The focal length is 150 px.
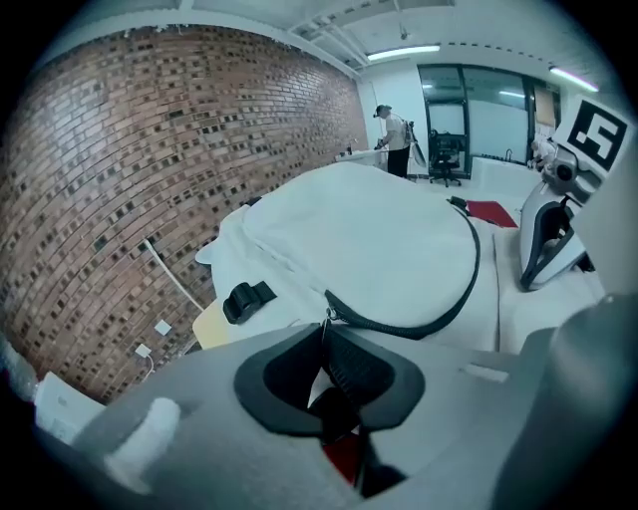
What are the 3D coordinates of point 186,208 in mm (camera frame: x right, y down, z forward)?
(-851, -275, 748)

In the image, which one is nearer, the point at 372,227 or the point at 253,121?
the point at 372,227

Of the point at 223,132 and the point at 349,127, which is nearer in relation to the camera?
the point at 223,132

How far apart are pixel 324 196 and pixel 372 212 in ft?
0.221

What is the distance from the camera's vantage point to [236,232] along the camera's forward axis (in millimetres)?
197

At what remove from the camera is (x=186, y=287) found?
2.653 ft

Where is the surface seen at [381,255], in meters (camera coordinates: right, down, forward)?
(0.059, 0.004, 0.142)

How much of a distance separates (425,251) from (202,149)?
1.268 m

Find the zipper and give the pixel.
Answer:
(439, 322)

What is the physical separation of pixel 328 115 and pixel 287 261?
8.346 ft

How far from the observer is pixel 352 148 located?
243.8cm

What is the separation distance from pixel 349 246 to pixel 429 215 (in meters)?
0.117

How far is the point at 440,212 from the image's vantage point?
0.167 m

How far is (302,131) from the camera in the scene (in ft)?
4.673

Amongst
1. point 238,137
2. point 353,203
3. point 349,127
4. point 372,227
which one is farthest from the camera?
point 349,127

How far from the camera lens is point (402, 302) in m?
0.119

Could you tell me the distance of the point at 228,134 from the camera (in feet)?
2.754

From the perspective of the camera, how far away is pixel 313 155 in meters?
1.649
